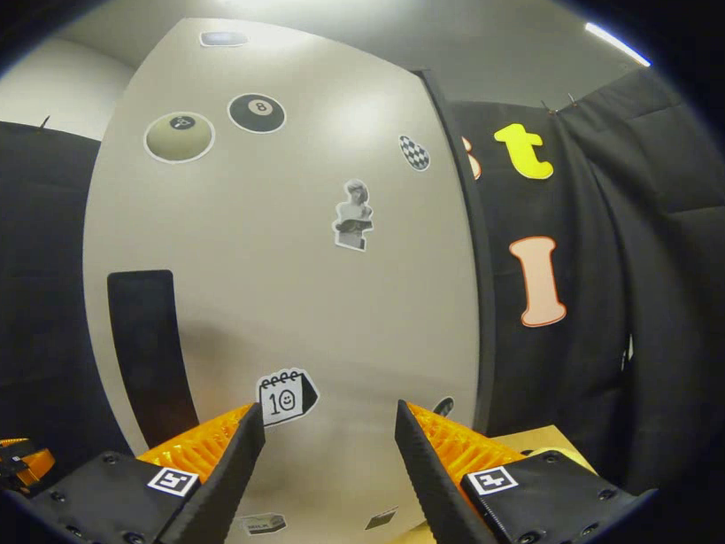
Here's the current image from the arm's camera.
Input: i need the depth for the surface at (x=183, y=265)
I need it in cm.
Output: About 12.4 cm
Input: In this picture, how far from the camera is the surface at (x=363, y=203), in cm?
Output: About 21.1 cm
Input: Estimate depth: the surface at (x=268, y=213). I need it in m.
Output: About 0.161 m
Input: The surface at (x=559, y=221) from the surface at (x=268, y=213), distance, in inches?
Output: About 35.9 in
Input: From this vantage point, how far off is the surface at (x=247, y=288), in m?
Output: About 0.147 m
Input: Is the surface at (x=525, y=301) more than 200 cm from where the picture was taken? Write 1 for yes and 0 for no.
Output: 0
